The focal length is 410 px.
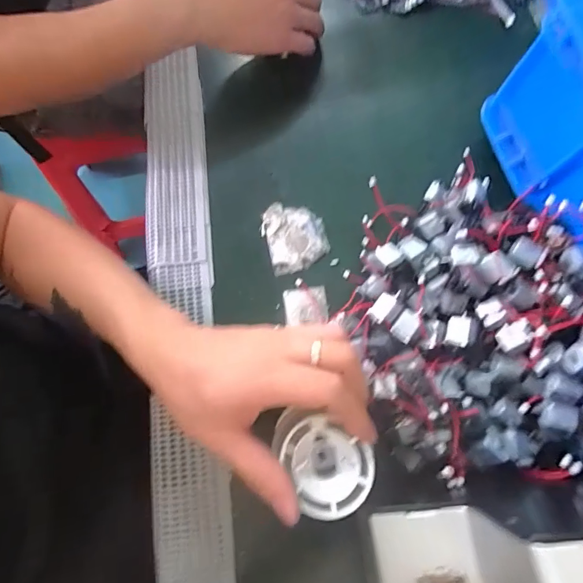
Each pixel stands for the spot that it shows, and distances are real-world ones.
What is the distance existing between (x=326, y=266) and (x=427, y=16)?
305 millimetres

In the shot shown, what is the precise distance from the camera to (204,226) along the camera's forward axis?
373mm

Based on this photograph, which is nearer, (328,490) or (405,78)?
(328,490)

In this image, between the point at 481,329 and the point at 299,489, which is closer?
the point at 299,489

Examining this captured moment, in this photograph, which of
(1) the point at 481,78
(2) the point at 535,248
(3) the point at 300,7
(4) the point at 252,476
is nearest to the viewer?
(4) the point at 252,476

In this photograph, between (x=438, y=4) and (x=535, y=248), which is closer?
(x=535, y=248)

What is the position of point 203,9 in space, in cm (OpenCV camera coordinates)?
(-7.5, -24.0, 31.7)

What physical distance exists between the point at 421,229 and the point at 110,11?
0.317 meters

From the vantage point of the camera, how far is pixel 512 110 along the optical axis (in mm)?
343

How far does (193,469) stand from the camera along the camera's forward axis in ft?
1.100

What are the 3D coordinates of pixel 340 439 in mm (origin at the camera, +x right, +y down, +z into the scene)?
(27, 88, 264)

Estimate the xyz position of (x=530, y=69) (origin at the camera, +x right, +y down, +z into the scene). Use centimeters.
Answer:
(18.2, -17.3, 31.7)

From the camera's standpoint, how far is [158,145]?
38.3cm

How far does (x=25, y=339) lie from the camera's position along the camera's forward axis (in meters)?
0.397

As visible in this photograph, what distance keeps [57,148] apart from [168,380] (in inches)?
23.77

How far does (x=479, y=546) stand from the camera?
251mm

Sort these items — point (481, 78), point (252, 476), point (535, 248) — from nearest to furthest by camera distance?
point (252, 476) < point (535, 248) < point (481, 78)

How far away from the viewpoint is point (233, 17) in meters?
0.325

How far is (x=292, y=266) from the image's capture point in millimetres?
368

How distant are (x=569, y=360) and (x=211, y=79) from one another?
0.392 metres

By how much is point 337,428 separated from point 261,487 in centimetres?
5.6

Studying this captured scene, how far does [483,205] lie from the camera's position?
12.47 inches

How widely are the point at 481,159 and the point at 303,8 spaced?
219 mm
